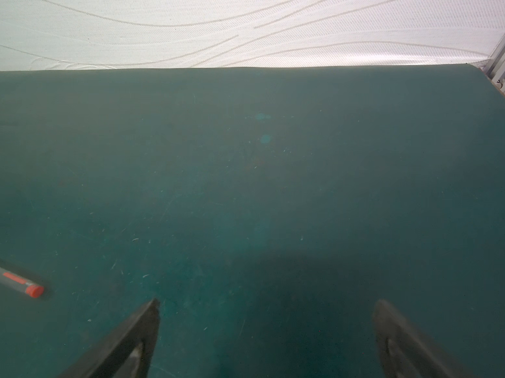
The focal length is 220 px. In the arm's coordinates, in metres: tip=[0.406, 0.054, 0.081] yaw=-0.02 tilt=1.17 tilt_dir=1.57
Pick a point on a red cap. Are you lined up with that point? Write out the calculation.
Red cap: pixel (34, 289)
Where the gripper would land if it went straight down: (268, 342)
Gap right in the picture ≈ -0.190 m
Gap up in the picture ≈ 0.034 m
Picture right, in the arm's axes = (cos(yaw), sin(yaw)) = (cos(-0.02), sin(-0.02)) = (1.000, -0.020)
Picture up, in the arm's axes = (-sin(yaw), cos(yaw)) = (0.020, 1.000)
Move = gap right · picture right + gap up · picture up = -0.190 · (1.000, -0.020) + 0.034 · (0.020, 1.000) = (-0.189, 0.038) m
Goal = tip + move = (0.406, 0.054) + (-0.189, 0.038) = (0.217, 0.092) m
Length of the move = √((-0.189)² + 0.038²) = 0.193 m
Lined up (within 0.02 m)? 0.193 ≥ 0.02, so no
